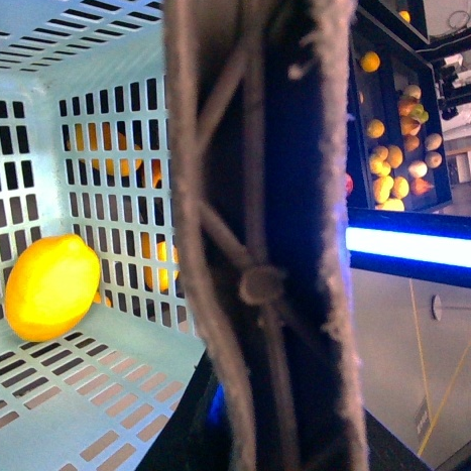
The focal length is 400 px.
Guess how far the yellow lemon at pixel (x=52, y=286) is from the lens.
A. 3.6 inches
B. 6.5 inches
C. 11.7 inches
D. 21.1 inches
C.
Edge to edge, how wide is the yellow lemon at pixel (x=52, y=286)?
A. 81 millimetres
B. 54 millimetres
A.
